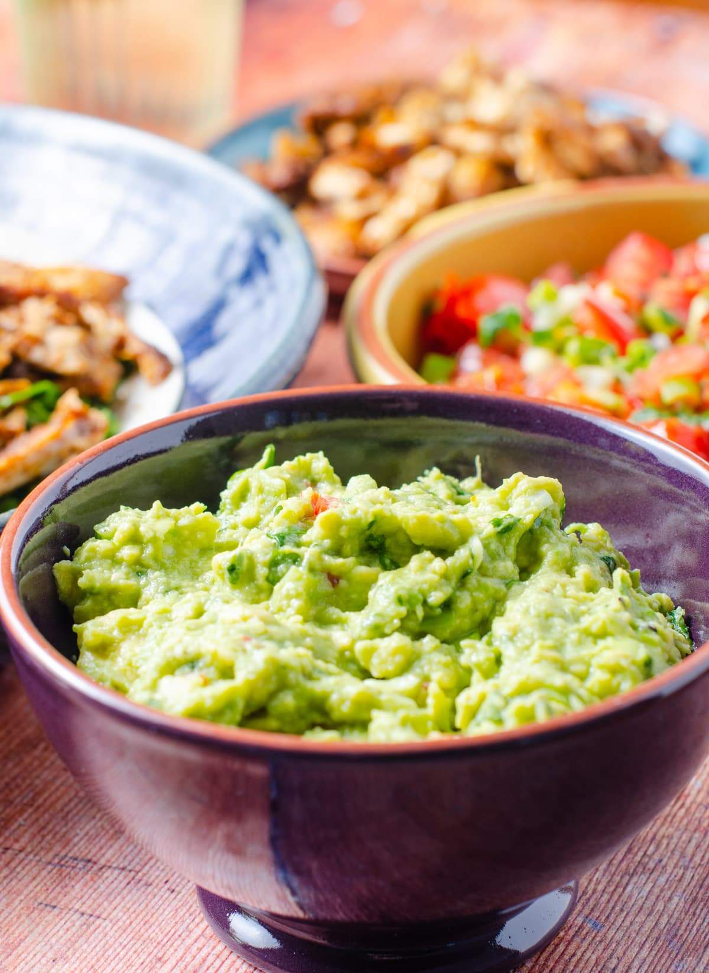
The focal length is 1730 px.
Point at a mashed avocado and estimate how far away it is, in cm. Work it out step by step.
Position in the image: (366, 607)
Edge pixels: (59, 593), (683, 617)
Size in the image = √((683 - 59)² + (617 - 593)²) = 624 px
True size ≈ 11.0 cm
Depth = focal length × true size / size in the image = 1730 × 11.0 / 624 = 30.5 cm
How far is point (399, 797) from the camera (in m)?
0.278
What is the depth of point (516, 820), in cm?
28.3
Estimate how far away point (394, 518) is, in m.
0.311
